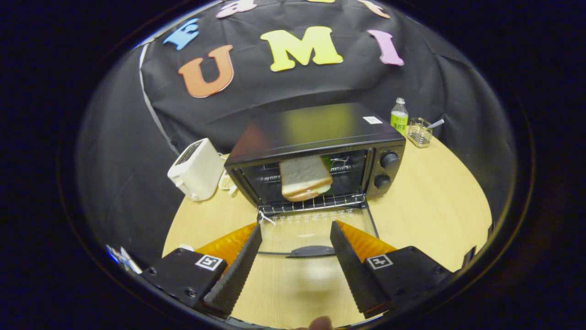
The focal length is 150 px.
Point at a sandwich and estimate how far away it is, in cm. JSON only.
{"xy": [305, 177], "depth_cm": 30.2}
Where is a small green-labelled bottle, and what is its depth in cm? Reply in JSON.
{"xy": [398, 117], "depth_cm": 37.9}
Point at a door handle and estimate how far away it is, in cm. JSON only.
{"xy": [311, 251], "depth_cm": 26.1}
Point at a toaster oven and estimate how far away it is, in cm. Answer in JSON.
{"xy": [316, 151], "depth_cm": 22.5}
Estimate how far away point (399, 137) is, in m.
0.208
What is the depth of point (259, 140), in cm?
28.4
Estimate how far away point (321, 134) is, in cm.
25.6
